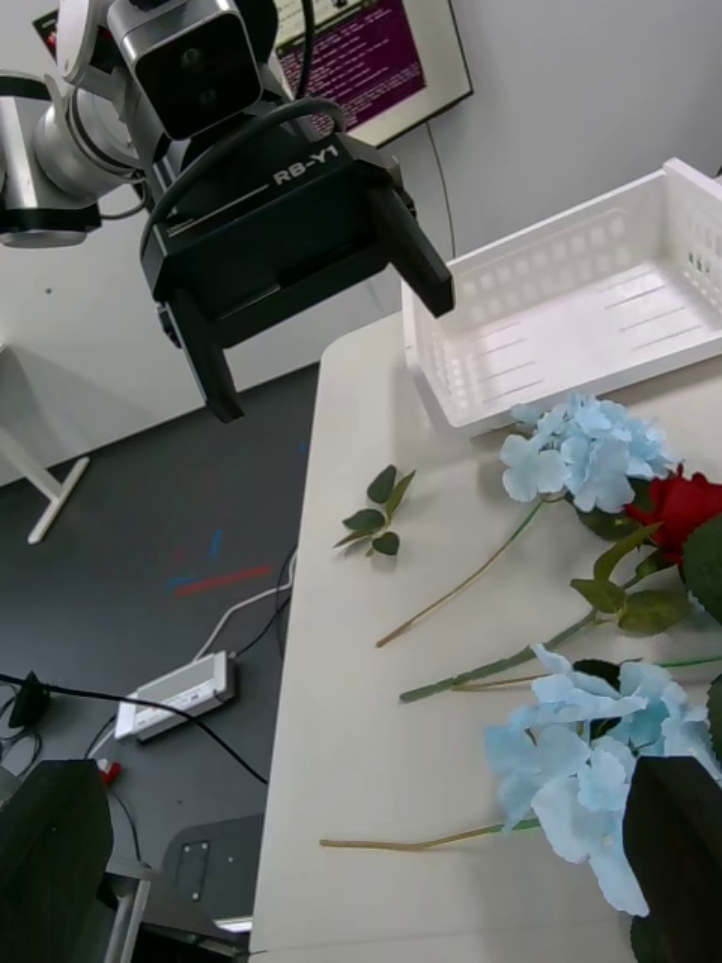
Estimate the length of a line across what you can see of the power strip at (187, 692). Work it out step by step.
Real size ≈ 35.1 cm
Edge pixels: (114, 728), (233, 670)
Size in pixels = √((233 - 114)² + (728 - 670)²) = 132 px
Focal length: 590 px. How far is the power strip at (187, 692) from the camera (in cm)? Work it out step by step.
Depth = focal length · real size / size in pixels = 590 · 35.1 / 132 = 156.9 cm
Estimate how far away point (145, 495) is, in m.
2.560
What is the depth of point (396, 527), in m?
0.648
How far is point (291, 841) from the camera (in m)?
0.451
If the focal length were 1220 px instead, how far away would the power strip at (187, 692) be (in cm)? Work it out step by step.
Depth = focal length · real size / size in pixels = 1220 · 35.1 / 132 = 324.4 cm
